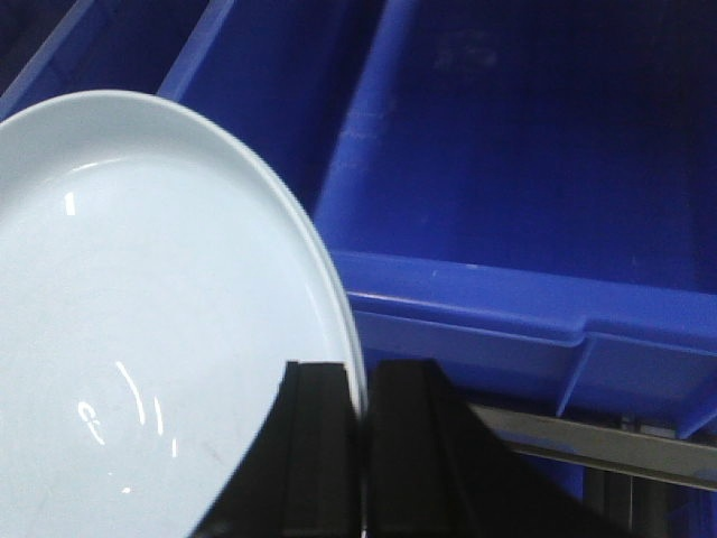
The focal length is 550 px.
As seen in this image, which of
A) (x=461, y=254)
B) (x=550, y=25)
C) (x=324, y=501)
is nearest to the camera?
(x=324, y=501)

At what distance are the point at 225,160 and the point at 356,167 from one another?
351 millimetres

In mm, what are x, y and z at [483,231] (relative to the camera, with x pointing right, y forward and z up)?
(98, 434, 15)

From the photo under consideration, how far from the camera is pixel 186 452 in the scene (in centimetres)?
14.4

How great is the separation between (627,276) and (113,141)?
1.179ft

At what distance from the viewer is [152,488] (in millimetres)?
145

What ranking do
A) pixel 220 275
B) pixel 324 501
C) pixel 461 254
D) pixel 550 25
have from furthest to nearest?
pixel 550 25, pixel 461 254, pixel 220 275, pixel 324 501

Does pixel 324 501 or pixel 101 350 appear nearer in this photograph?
pixel 324 501

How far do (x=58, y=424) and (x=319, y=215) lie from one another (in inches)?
12.64

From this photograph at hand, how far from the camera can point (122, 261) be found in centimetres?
15.7

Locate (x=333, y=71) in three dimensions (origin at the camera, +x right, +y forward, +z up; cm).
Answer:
(-2.3, 51.9, 16.8)

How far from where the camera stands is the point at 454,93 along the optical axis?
516mm

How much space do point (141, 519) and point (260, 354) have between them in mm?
53

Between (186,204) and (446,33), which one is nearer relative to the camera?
(186,204)

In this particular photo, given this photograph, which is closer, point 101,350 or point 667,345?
point 101,350

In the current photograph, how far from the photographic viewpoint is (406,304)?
229 millimetres

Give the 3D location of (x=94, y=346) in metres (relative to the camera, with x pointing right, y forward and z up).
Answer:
(-0.074, 0.157, -0.027)

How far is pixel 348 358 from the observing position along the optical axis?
0.379 ft

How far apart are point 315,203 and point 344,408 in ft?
1.255

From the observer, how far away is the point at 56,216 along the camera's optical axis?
16.6 cm

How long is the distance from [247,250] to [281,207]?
18 millimetres

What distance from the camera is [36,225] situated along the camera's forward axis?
0.168m

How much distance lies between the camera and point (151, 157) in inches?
6.18
